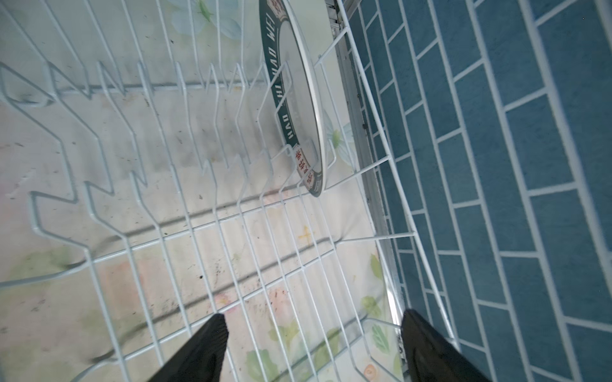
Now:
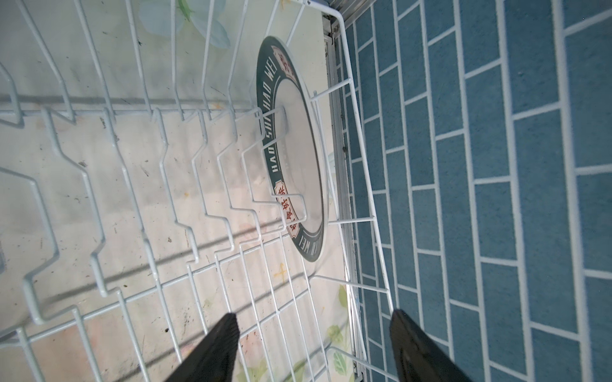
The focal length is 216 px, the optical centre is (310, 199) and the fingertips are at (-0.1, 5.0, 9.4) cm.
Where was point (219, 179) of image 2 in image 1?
[240, 145]
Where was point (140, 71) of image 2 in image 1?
[172, 60]
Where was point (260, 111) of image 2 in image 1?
[270, 79]
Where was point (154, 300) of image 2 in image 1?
[189, 249]
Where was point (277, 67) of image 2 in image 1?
[273, 17]
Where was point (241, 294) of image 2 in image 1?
[267, 252]
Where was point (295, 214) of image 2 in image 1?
[307, 163]
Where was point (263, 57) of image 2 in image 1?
[263, 18]
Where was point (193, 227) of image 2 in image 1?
[219, 187]
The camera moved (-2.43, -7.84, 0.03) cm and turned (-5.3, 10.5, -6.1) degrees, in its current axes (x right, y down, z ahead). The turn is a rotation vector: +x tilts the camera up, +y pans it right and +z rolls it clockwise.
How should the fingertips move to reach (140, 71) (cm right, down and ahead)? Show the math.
Match in image 1: (172, 60)
Lens distortion: small
With the camera's turn undone = (172, 60) rotated by (5.3, -10.5, 6.1) degrees = (115, -15)
Parallax in y = -15 - 71 = -86 px
Pixels from centre = -15 - 199 = -214 px
Depth = (focal length * move down - pixels from centre * move ahead) / parallax = (216 * (-7.84) - (-214) * 0.03) / (-86) = (-1693.44 - (-6.42)) / (-86) = -1687.02 / (-86) = 19.6 cm
Right of the camera: about -15.6 cm
Down from the camera: about -11.0 cm
From the fingertips = (right, down, depth) - fingertips = (-15.6, -11.0, 19.6) - (-0.1, 5.0, 9.4) = (-15.5, -16.0, 10.2) cm
Would the fingertips close on that exact spot? no
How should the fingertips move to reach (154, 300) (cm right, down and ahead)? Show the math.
Match in image 1: (189, 249)
Lens distortion: small
With the camera's turn undone = (189, 249) rotated by (5.3, -10.5, 6.1) degrees = (129, 217)
Parallax in y = 217 - 300 = -83 px
Pixels from centre = 217 - 199 = 18 px
Depth = (focal length * move down - pixels from centre * move ahead) / parallax = (216 * (-7.84) - 18 * 0.03) / (-83) = (-1693.44 - 0.54) / (-83) = -1693.98 / (-83) = 20.4 cm
Right of the camera: about -14.9 cm
Down from the camera: about 8.9 cm
From the fingertips = (right, down, depth) - fingertips = (-14.9, 8.9, 20.4) - (-0.1, 5.0, 9.4) = (-14.8, 3.9, 11.0) cm
Would the fingertips close on that exact spot? no
